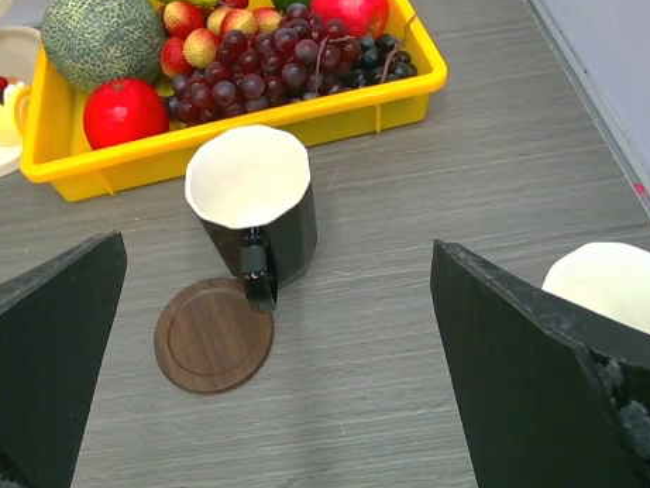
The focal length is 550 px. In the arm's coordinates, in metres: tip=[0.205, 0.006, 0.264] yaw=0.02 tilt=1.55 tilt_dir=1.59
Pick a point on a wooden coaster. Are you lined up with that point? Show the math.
Wooden coaster: at (212, 340)
Spot straight below the gripper: (344, 464)
Gap right in the image ≈ -0.091 m
Gap up in the image ≈ 0.086 m
Image right, in the arm's axes = (cos(yaw), sin(yaw)) = (cos(0.02), sin(0.02)) = (1.000, 0.020)
Image up, in the arm's axes = (-sin(yaw), cos(yaw)) = (-0.020, 1.000)
Move = gap right · image right + gap up · image up = -0.091 · (1.000, 0.020) + 0.086 · (-0.020, 1.000) = (-0.093, 0.084) m
Target = tip + move = (0.205, 0.006) + (-0.093, 0.084) = (0.112, 0.090) m
Length of the move = √((-0.093)² + 0.084²) = 0.125 m
Lined up (within 0.02 m)? 0.125 ≥ 0.02, so no
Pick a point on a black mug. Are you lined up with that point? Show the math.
Black mug: at (248, 192)
Spot straight below the gripper: (344, 464)
Gap right in the image ≈ -0.047 m
Gap up in the image ≈ 0.147 m
Image right, in the arm's axes = (cos(yaw), sin(yaw)) = (cos(0.02), sin(0.02)) = (1.000, 0.020)
Image up, in the arm's axes = (-sin(yaw), cos(yaw)) = (-0.020, 1.000)
Move = gap right · image right + gap up · image up = -0.047 · (1.000, 0.020) + 0.147 · (-0.020, 1.000) = (-0.050, 0.146) m
Target = tip + move = (0.205, 0.006) + (-0.050, 0.146) = (0.155, 0.152) m
Length of the move = √((-0.050)² + 0.146²) = 0.154 m
Lined up (within 0.02 m)? 0.154 ≥ 0.02, so no
